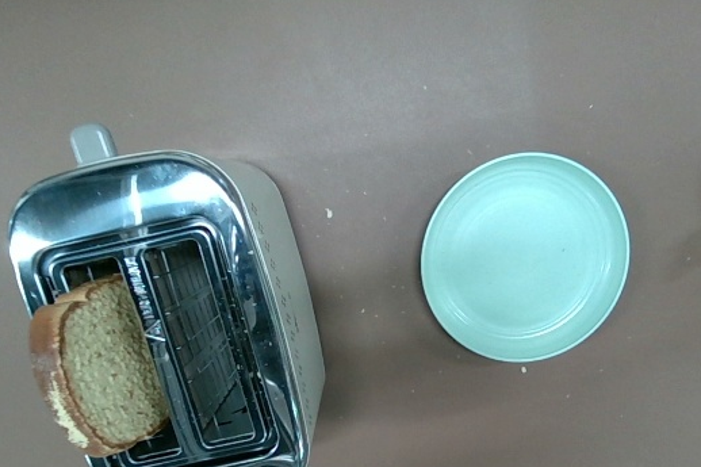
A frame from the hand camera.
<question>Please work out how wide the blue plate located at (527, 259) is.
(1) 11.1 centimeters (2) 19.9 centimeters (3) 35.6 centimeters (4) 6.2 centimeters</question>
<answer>2</answer>
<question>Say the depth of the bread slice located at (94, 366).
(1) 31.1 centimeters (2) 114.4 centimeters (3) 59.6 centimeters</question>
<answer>1</answer>
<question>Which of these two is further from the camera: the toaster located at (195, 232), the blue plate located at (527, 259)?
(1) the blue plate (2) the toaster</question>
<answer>1</answer>
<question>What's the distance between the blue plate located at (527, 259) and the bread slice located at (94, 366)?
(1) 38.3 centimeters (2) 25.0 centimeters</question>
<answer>1</answer>
